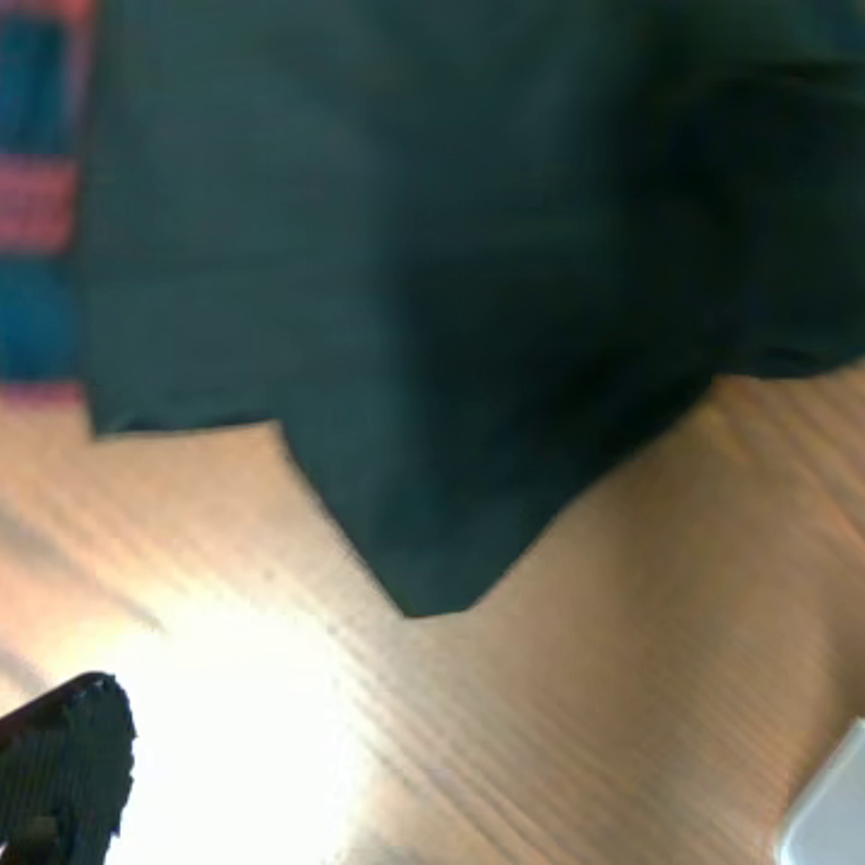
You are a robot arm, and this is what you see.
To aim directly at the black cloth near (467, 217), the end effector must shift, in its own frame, up.
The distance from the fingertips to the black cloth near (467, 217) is 0.183 meters.
